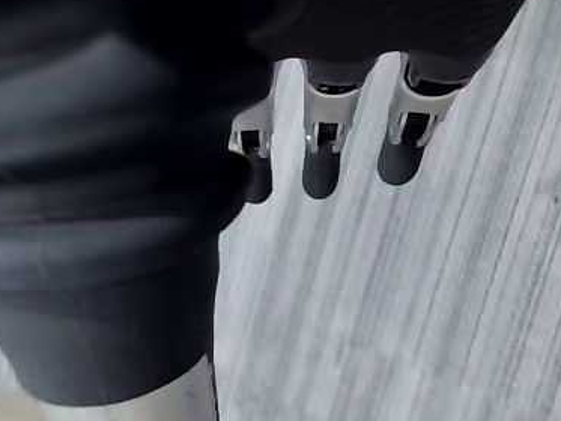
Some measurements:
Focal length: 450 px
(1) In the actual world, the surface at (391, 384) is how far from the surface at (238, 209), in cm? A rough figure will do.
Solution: Roughly 59 cm in a straight line.
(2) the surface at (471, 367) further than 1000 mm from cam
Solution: no
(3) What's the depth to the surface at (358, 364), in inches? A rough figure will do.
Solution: It's about 25 in away.
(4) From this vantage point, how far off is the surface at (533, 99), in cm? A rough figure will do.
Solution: Depth: 60 cm.
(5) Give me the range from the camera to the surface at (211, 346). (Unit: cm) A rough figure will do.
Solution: Looks like 7 cm.
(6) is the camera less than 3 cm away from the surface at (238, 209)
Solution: no
